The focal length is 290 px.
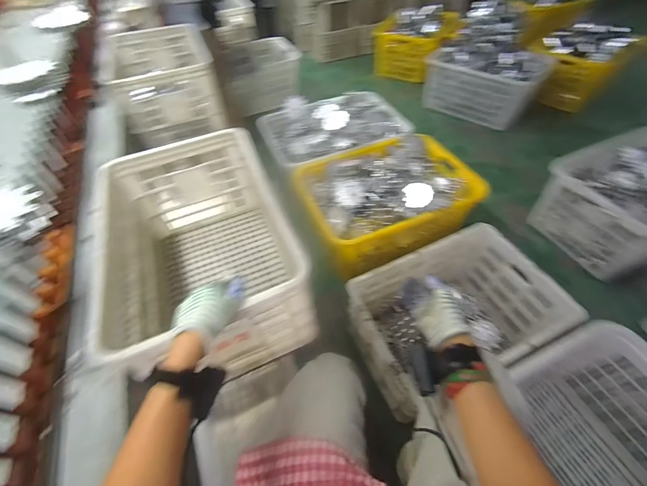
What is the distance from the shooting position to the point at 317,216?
1.41 meters

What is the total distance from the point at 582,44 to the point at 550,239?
1.46m

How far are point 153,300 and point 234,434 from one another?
1.155 ft

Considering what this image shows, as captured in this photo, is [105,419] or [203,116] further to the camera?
[203,116]

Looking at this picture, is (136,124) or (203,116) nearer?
(136,124)

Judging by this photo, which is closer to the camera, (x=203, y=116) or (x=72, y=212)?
(x=72, y=212)

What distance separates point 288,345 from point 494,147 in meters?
2.10

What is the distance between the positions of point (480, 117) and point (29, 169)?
2.41 m

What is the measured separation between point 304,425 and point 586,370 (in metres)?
1.08

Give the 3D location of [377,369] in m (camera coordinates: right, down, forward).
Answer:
(0.205, 0.478, 1.108)

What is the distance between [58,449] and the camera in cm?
43.0

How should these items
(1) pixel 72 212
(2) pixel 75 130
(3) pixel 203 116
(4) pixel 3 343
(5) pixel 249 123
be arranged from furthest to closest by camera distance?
(5) pixel 249 123 → (3) pixel 203 116 → (2) pixel 75 130 → (1) pixel 72 212 → (4) pixel 3 343

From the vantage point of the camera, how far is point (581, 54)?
1.96m

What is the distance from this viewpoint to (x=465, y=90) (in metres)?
2.12

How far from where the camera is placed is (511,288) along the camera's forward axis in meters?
1.18

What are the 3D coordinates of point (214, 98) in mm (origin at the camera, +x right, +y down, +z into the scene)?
(-440, -582, 1184)

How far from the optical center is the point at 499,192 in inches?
83.84

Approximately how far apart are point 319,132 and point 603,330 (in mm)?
1434

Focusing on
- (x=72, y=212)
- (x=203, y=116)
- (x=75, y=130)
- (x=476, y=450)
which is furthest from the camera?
(x=203, y=116)

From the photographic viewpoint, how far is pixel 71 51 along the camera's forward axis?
109.8 centimetres

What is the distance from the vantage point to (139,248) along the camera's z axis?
726 mm

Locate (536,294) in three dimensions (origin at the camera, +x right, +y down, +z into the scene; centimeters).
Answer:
(78.3, 19.0, 108.0)

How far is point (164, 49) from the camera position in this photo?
1.34 meters
